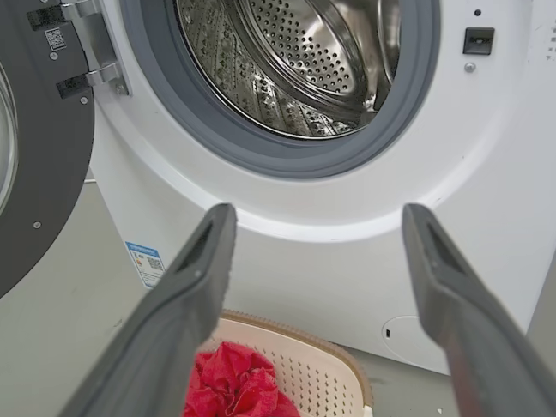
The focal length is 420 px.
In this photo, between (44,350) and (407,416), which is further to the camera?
(44,350)

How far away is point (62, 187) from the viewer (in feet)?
1.69

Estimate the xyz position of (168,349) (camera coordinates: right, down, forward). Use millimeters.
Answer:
(-19, 25, 77)

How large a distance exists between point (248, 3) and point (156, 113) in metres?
0.37

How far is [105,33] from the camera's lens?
1.632 ft

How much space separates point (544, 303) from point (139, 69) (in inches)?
28.33

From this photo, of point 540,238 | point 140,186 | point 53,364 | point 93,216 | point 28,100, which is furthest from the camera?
point 93,216

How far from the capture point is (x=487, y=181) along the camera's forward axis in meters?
0.38

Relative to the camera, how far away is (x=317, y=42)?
77.7cm

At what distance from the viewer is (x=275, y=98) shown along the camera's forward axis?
0.77 meters

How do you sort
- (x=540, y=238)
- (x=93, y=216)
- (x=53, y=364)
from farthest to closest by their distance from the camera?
(x=93, y=216), (x=53, y=364), (x=540, y=238)

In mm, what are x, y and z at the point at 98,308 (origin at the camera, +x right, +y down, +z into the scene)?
(-340, 188, 830)

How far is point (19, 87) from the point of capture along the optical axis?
0.45 metres

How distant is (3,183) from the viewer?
469mm

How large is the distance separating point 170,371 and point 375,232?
16.69 inches

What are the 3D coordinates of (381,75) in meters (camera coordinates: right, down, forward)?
(0.193, -0.251, 0.777)

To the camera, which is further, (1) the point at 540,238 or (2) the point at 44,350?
(2) the point at 44,350

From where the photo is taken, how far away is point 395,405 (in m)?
0.60

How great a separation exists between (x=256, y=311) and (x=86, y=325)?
13.29 inches

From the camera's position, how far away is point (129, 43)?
49.8 centimetres

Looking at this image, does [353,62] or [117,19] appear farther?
[353,62]

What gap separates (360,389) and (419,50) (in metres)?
0.35

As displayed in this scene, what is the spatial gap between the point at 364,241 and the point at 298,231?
0.09 metres
